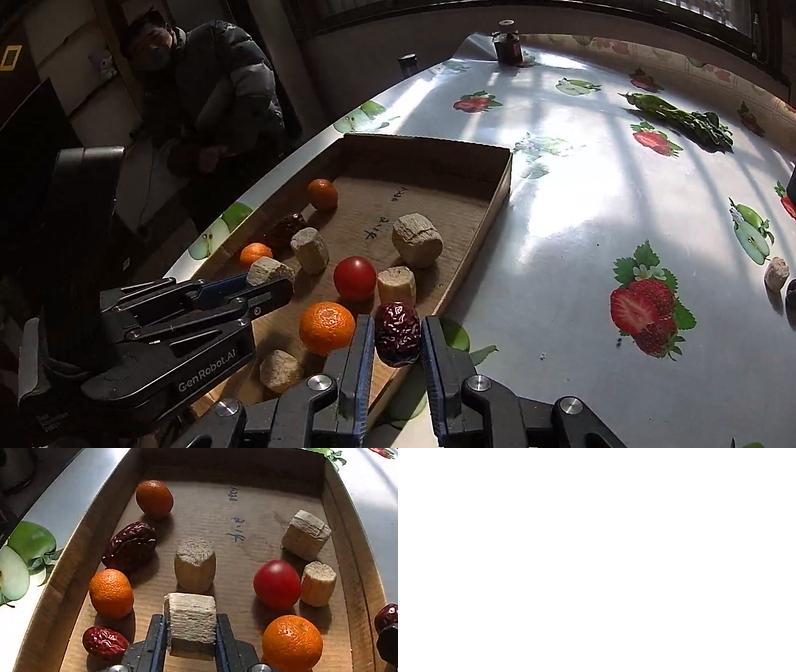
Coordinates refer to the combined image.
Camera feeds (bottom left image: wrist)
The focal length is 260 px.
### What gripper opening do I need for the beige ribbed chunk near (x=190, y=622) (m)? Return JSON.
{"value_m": 0.022}

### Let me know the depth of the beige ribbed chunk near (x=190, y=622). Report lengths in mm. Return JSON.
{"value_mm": 112}

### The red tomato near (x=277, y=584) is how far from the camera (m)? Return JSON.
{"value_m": 0.148}

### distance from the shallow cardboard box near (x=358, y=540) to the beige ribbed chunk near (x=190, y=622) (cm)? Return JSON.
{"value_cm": 14.7}

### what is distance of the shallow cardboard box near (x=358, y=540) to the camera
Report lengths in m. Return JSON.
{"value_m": 0.167}

